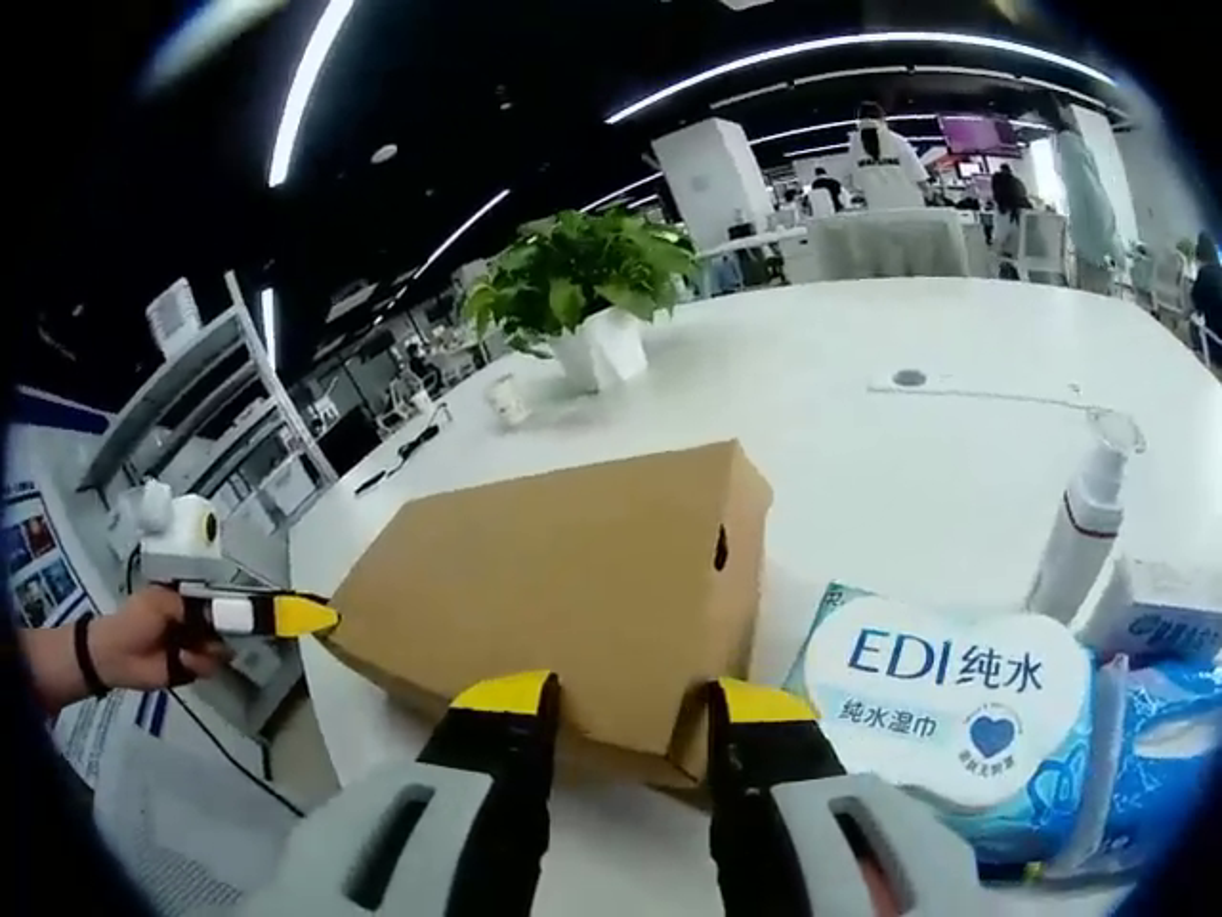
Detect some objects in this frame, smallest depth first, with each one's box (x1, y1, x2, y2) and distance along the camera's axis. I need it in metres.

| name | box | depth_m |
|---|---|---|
| green potted plant | [466, 210, 697, 392] | 0.487 |
| small white cup | [485, 374, 531, 428] | 0.670 |
| white chair | [810, 208, 972, 279] | 0.696 |
| white chair | [808, 187, 836, 218] | 3.361 |
| white chair | [376, 378, 414, 437] | 4.376 |
| white chair | [432, 350, 475, 390] | 5.347 |

